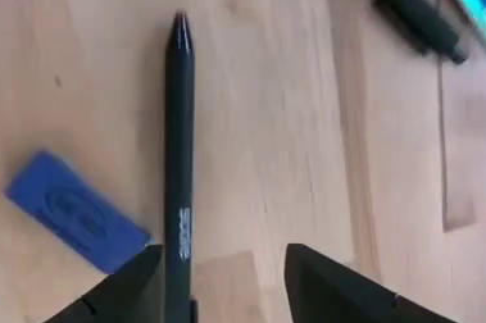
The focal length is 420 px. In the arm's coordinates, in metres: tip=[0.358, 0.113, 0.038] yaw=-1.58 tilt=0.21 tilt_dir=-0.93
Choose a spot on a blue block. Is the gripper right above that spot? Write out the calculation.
Blue block: pixel (75, 210)
Spot straight below the gripper: (200, 217)
Error right in the image ≈ -0.044 m
Error up in the image ≈ 0.007 m
Image right, in the arm's axes = (cos(yaw), sin(yaw)) = (cos(-1.58), sin(-1.58)) = (-0.009, -1.000)
Image up, in the arm's axes = (-sin(yaw), cos(yaw)) = (1.000, -0.009)
Move = error right × image right + error up × image up = -0.044 × (-0.009, -1.000) + 0.007 × (1.000, -0.009) = (0.007, 0.044) m
Goal = tip + move = (0.358, 0.113) + (0.007, 0.044) = (0.365, 0.157) m
Length of the move = √(0.007² + 0.044²) = 0.045 m
Lined up (within 0.02 m)? 0.045 ≥ 0.02, so no
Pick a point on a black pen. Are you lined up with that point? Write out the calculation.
Black pen: pixel (178, 198)
Spot straight below the gripper: (200, 217)
Error right in the image ≈ -0.009 m
Error up in the image ≈ 0.009 m
Image right, in the arm's axes = (cos(yaw), sin(yaw)) = (cos(-1.58), sin(-1.58)) = (-0.009, -1.000)
Image up, in the arm's axes = (-sin(yaw), cos(yaw)) = (1.000, -0.009)
Move = error right × image right + error up × image up = -0.009 × (-0.009, -1.000) + 0.009 × (1.000, -0.009) = (0.009, 0.009) m
Goal = tip + move = (0.358, 0.113) + (0.009, 0.009) = (0.367, 0.122) m
Length of the move = √(0.009² + 0.009²) = 0.013 m
Lined up (within 0.02 m)? 0.013 < 0.02, so yes
